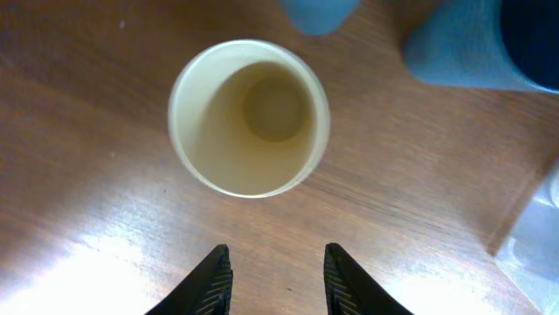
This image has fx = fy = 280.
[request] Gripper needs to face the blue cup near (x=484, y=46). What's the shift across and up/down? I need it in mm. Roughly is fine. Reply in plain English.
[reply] Move the gripper 108 mm to the right and 60 mm up.
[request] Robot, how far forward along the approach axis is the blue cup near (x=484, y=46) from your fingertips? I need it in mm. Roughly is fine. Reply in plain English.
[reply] 88 mm along the approach axis.
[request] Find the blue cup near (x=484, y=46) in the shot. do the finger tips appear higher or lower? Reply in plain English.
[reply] In the shot, the finger tips appear lower than the blue cup near (x=484, y=46).
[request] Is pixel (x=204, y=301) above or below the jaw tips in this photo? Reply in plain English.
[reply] In the photo, pixel (x=204, y=301) is below the jaw tips.
